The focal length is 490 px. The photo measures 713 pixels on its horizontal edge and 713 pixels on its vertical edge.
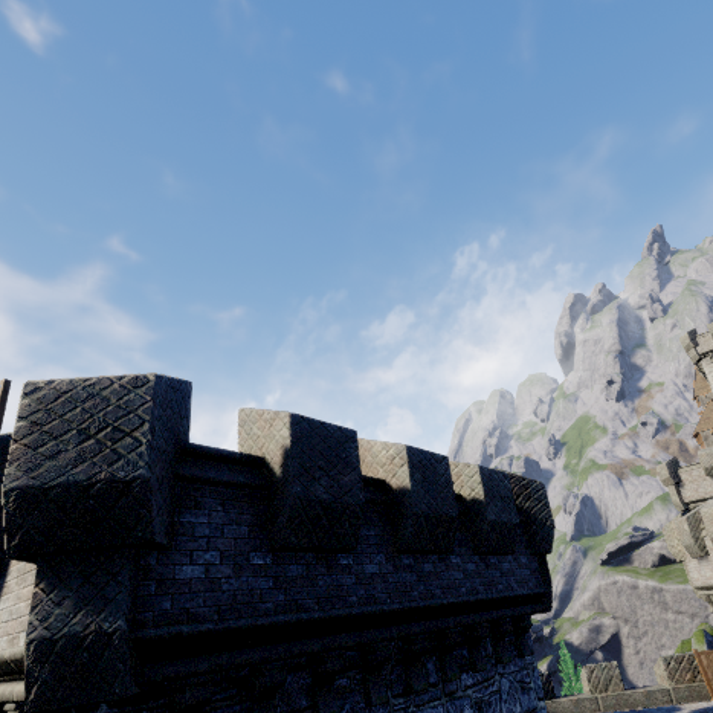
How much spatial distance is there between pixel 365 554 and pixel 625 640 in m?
83.9

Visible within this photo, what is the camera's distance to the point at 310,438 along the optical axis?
6.86m

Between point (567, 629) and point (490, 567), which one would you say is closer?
point (490, 567)

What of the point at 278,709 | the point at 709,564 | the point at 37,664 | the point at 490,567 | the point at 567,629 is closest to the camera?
the point at 37,664

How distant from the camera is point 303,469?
21.4 ft

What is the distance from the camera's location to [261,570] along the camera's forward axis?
6.01m

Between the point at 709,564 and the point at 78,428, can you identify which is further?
the point at 709,564

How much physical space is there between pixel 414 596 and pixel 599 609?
83869mm

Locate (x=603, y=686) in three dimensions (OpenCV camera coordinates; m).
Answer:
(9.74, 13.10, 17.09)

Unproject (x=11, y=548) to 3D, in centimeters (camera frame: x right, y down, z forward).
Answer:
(-331, 191, 486)

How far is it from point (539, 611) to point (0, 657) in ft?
33.3

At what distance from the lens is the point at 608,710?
16.5 metres

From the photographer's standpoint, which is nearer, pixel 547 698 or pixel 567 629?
pixel 547 698

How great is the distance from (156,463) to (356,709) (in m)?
4.72

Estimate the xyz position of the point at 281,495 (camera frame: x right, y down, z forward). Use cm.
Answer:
(-96, 187, 635)

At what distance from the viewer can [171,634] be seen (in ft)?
16.1

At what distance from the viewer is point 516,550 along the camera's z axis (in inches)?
426

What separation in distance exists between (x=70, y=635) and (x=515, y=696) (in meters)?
8.90

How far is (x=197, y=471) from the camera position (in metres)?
5.94

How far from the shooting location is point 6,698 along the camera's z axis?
5052 mm

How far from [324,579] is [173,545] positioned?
2235mm

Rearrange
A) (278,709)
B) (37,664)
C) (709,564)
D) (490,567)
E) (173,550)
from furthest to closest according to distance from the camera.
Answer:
(709,564), (490,567), (278,709), (173,550), (37,664)

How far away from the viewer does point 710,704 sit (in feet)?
43.8
